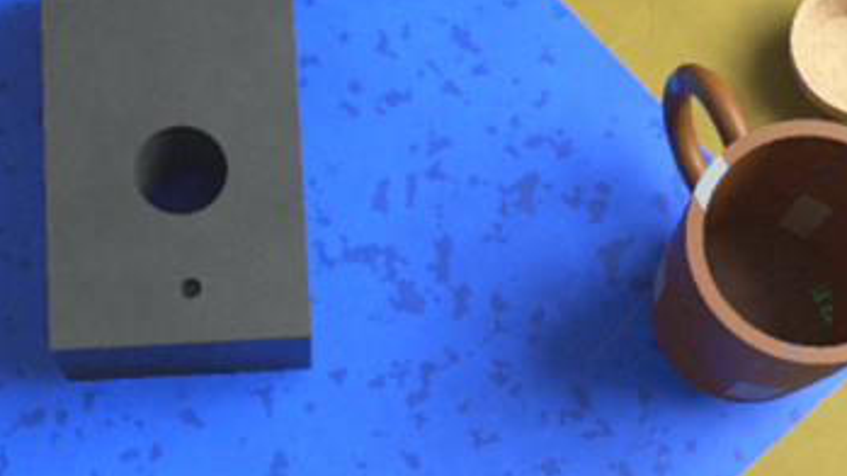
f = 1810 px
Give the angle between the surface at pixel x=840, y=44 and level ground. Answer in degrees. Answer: approx. 0°
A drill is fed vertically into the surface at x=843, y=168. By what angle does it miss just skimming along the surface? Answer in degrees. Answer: approx. 2°
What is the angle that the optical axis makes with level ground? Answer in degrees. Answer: approx. 73°
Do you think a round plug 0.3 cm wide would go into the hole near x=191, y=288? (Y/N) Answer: Y
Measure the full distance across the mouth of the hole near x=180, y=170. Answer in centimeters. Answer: approx. 3.1 cm
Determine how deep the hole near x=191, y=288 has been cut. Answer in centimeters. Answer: approx. 0.7 cm
